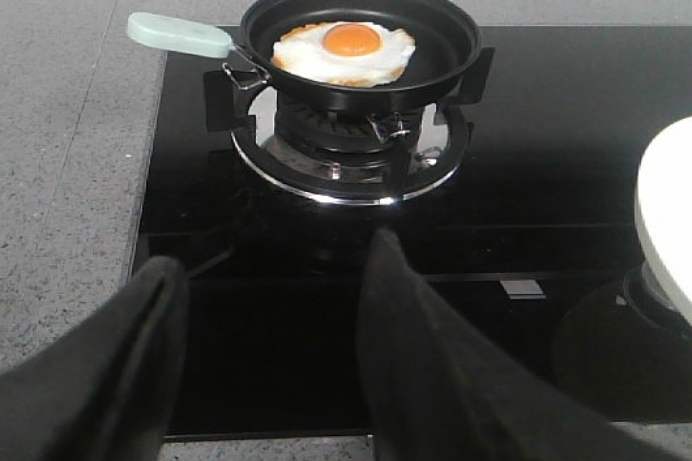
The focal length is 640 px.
What would a ruler say the pale green handle located at column 156, row 30 is, lengthwise? I need it in millimeters.

about 62 millimetres

Tell me the distance from the viewpoint to the pale green handle located at column 156, row 30. I need it in millimeters.

about 370 millimetres

